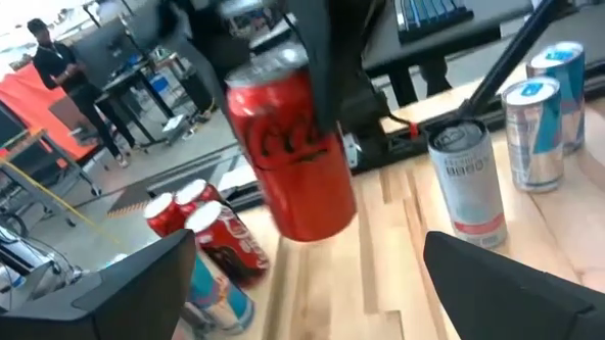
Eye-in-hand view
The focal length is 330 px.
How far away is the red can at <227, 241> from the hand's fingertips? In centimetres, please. My estimate: 32.4cm.
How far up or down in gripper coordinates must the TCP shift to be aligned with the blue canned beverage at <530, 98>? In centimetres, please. You'd move 2.4cm up.
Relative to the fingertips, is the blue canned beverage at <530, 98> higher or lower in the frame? The blue canned beverage at <530, 98> is higher in the frame.
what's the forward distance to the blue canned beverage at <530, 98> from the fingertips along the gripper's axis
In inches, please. 10.6in ahead.
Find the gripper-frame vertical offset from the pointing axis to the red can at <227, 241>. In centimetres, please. Move 15.3cm down.
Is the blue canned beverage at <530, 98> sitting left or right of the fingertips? It's right for the blue canned beverage at <530, 98>.
